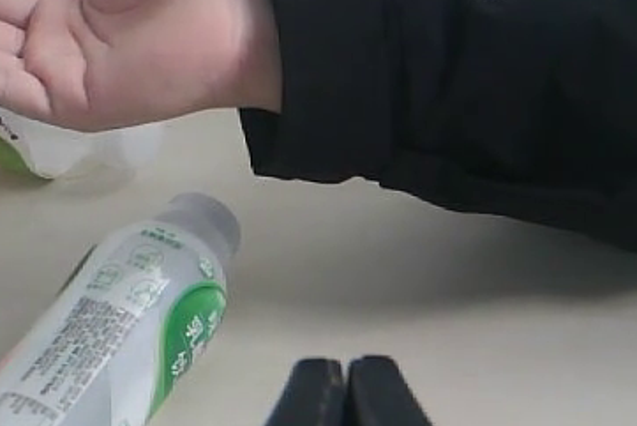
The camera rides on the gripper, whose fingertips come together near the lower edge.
Q: How far is the frosted bottle at pixel (x=64, y=400) from where the fingertips are? Report lengths in inches. Return JSON.
A: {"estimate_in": 7.3}
Q: What's the fingertip-to-target distance if the target is the black sleeve at pixel (x=567, y=99)? Report lengths in inches. Return JSON.
A: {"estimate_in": 8.7}
